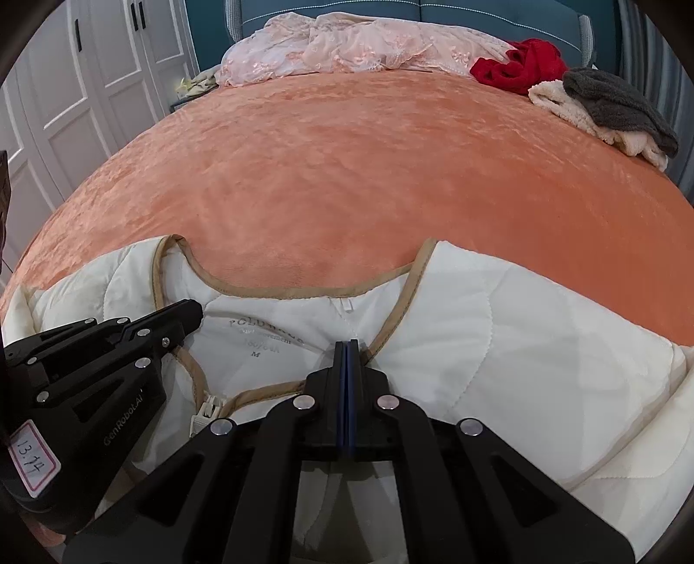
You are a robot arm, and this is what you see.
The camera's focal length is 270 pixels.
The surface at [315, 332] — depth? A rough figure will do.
Close to 12 centimetres.
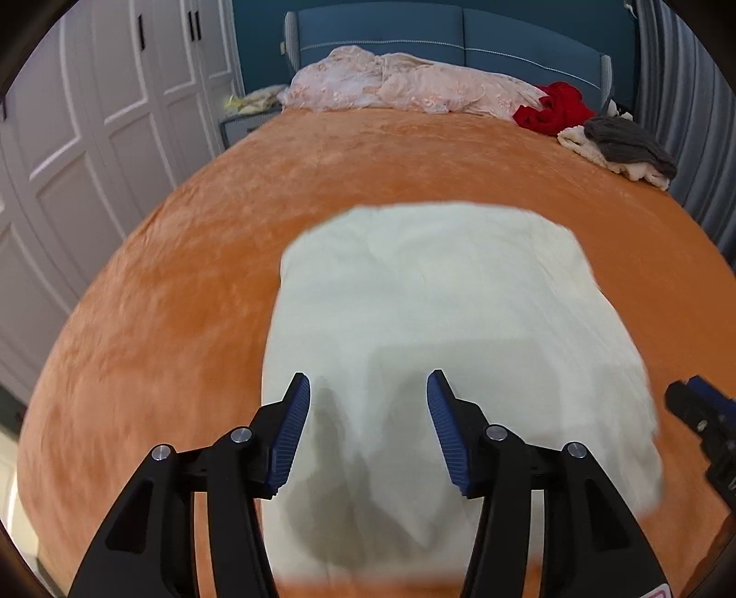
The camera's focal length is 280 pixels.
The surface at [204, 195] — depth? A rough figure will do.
Close to 46 centimetres.
